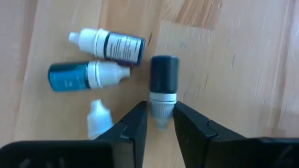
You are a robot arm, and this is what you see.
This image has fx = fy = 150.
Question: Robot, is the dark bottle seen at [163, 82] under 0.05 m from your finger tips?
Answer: yep

